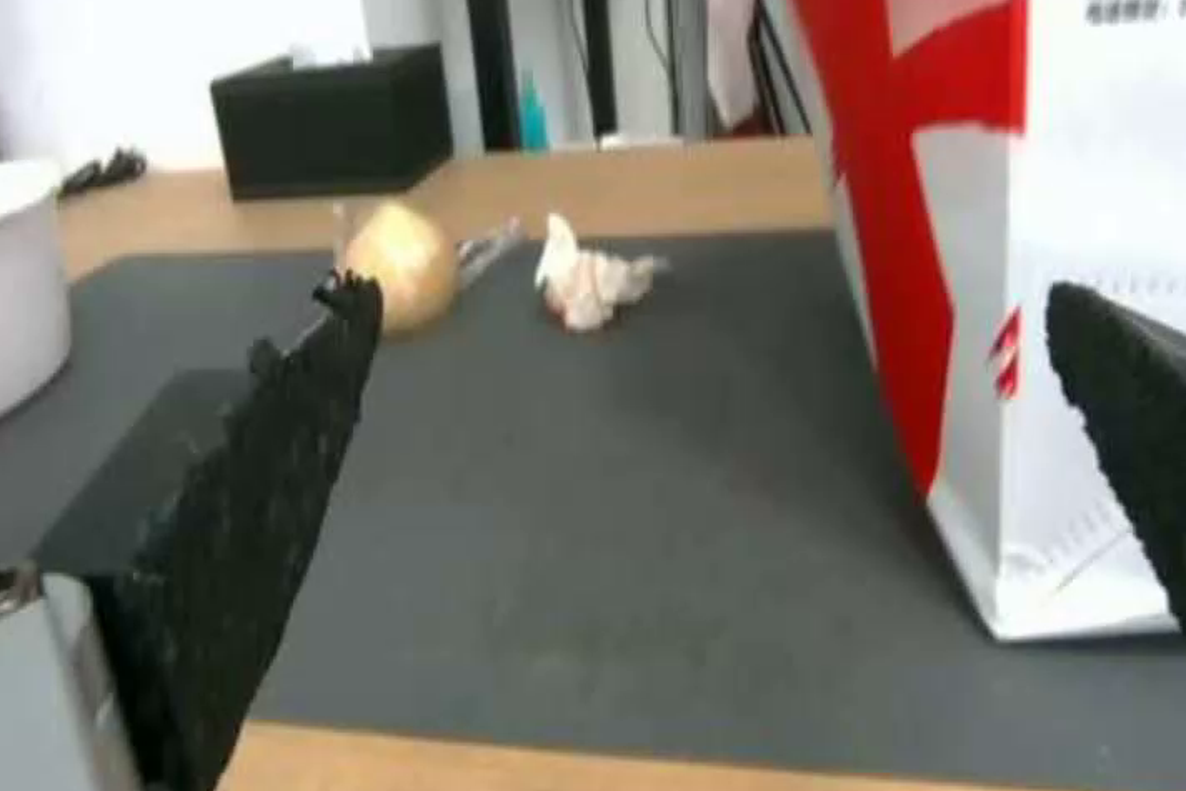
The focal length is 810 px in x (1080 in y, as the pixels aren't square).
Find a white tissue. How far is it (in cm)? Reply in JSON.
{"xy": [583, 283], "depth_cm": 50.4}
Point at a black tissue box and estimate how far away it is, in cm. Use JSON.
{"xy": [328, 129], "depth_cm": 80.1}
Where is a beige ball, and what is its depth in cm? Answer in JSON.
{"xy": [400, 250], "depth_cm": 52.3}
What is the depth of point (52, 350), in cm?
51.6
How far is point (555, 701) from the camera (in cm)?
28.3
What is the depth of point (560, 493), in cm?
37.8
